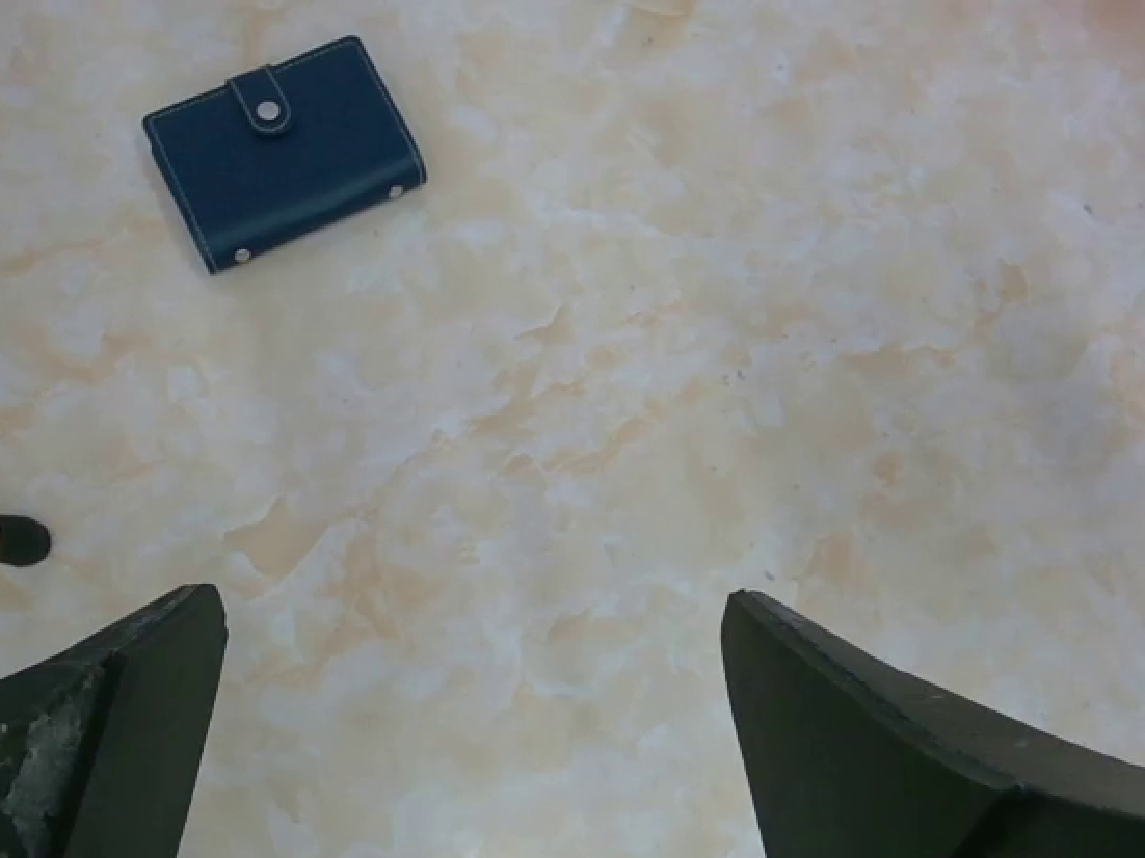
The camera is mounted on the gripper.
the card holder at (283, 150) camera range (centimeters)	38.8
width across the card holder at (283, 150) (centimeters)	10.3
